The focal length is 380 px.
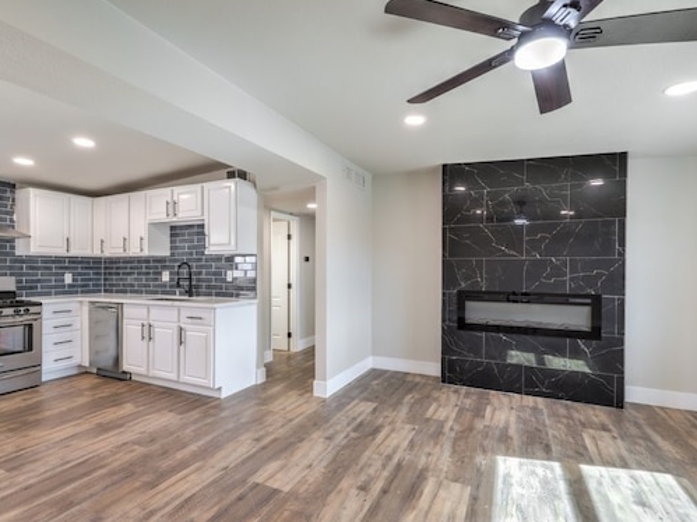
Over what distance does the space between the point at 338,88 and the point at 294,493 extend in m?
2.47

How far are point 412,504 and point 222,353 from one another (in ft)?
7.62

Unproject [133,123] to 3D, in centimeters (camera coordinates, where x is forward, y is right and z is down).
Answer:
(217, -126, -80)

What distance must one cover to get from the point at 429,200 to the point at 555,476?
3.07 metres

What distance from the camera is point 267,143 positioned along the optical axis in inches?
108

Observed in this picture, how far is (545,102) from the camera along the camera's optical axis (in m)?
2.07

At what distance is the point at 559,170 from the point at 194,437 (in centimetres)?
413

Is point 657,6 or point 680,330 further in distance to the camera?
point 680,330

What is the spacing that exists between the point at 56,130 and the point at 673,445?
5.25m

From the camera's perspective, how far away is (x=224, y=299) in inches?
164

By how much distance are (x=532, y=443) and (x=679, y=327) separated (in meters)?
2.16

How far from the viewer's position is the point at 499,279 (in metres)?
4.10

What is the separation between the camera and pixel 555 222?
154 inches

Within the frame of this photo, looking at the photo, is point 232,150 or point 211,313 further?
point 211,313

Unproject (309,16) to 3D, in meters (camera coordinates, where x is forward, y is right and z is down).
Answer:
(1.75, -0.18, -1.12)

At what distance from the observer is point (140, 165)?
152 inches

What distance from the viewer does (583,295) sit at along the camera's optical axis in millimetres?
3817

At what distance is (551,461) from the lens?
2.56 meters

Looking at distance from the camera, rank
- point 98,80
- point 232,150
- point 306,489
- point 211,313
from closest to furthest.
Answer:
point 98,80 → point 306,489 → point 232,150 → point 211,313

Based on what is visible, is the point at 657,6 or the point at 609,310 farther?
the point at 609,310

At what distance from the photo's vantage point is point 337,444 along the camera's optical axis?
2714mm

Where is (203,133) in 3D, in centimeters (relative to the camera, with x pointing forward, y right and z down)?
(237, -93, -81)

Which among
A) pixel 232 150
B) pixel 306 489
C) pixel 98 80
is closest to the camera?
pixel 98 80
